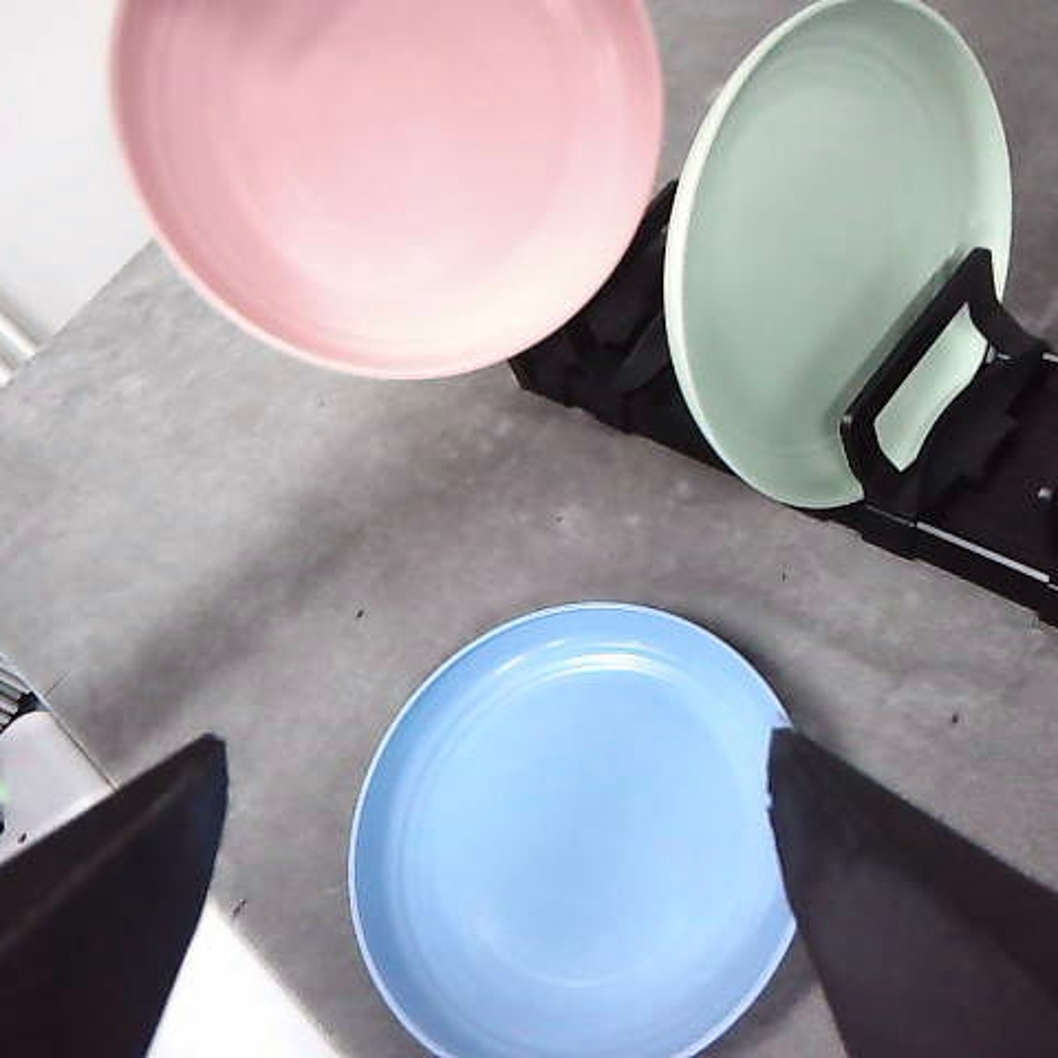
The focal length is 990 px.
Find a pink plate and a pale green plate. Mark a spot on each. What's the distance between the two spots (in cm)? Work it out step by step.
Pink plate: pixel (400, 186), depth ~ 39.3 cm
Pale green plate: pixel (845, 175), depth ~ 41.3 cm
Offset in the image plane ~ 18.3 cm
Depth offset = 41.3 - 39.3 = 2.0 cm
Straight-line distance = sqrt(offset in the image plane**2 + depth offset**2) = sqrt(18.3**2 + 2.0**2) = 18.4 cm
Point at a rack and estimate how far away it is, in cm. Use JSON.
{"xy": [1017, 505], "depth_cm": 42.4}
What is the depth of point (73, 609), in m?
0.651
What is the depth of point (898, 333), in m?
0.456
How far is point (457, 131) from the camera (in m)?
0.387
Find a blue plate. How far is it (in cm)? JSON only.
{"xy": [567, 891], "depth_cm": 41.1}
